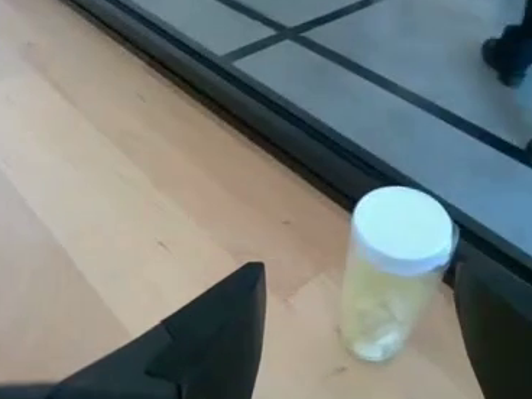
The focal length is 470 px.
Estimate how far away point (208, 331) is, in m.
0.071
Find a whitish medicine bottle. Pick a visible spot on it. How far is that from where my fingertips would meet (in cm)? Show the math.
Where the fingertips would meet: pixel (370, 282), depth ≈ 10.9 cm
Whitish medicine bottle: pixel (404, 234), depth ≈ 12.4 cm
Forward = object depth - fingertip depth = 12.4 - 10.9 = 1.5 cm
Right of the fingertips ≈ 1.0 cm
Down from the fingertips ≈ -1.0 cm
Distance = √(forward² + right² + down²) = √(1.5² + 1.0² + (-1.0)²) = 2.1 cm
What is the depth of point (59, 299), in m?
0.172
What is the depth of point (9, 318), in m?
0.165
